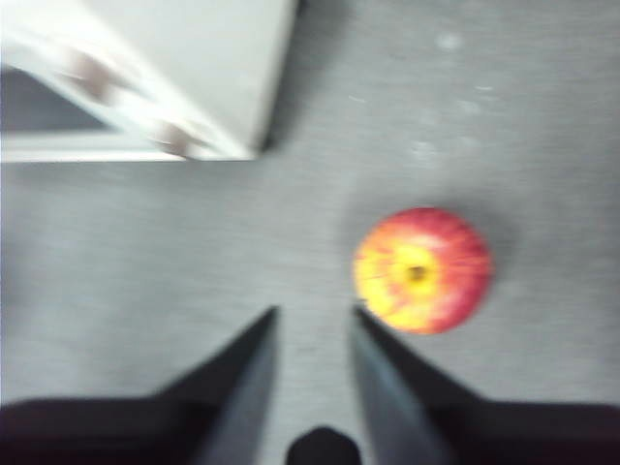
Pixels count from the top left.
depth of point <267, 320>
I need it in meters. 0.116 meters
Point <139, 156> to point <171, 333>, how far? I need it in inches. 6.2 inches
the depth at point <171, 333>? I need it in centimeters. 35.2 centimeters
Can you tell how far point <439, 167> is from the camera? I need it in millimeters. 315 millimeters
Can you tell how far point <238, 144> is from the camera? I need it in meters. 0.326 meters
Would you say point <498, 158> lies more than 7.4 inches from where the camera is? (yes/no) Yes
